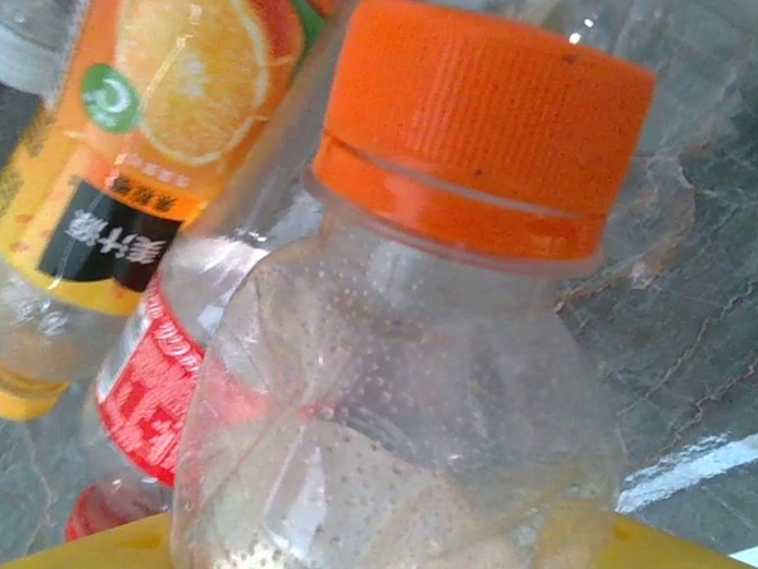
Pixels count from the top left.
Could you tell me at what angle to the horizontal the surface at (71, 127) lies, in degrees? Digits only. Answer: 6
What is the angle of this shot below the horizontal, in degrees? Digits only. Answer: 62
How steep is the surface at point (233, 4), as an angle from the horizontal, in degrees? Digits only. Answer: 45
